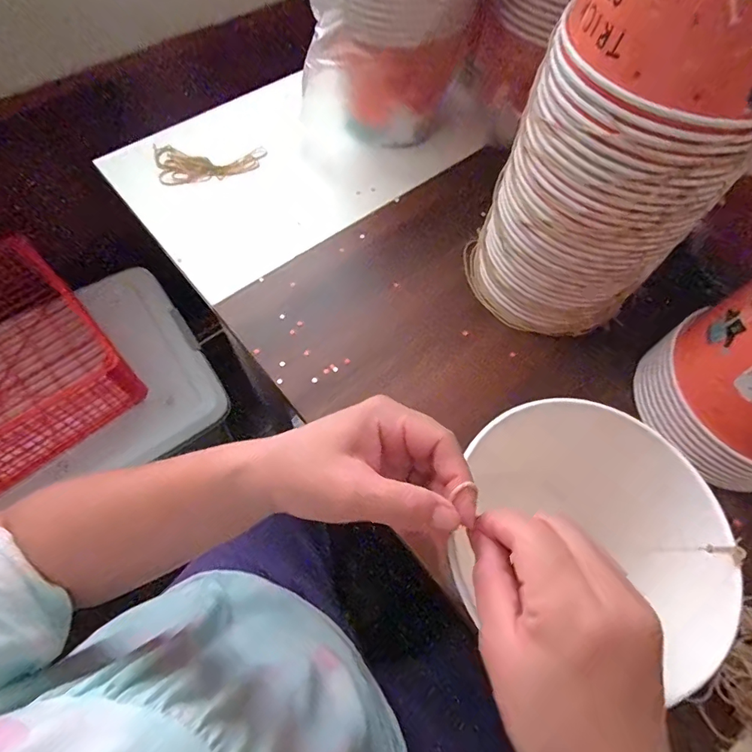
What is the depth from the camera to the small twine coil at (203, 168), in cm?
57.5
